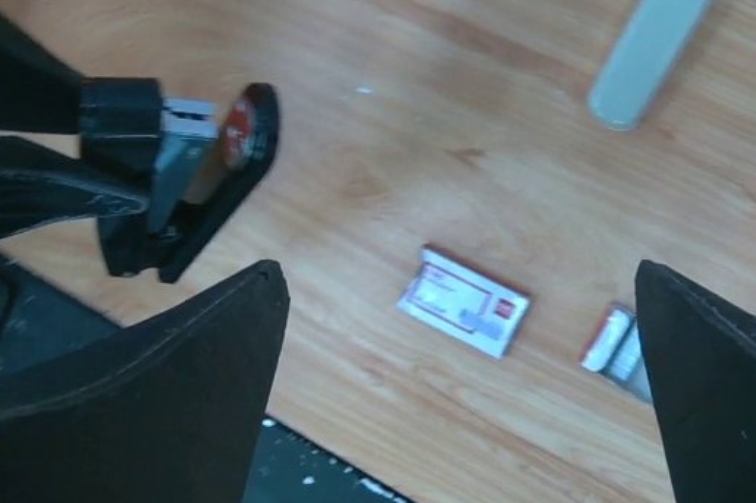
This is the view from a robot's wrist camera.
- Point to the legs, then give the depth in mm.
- not in view
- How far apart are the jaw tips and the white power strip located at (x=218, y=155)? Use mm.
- not in view
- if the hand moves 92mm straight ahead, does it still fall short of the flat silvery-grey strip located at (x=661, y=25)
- yes
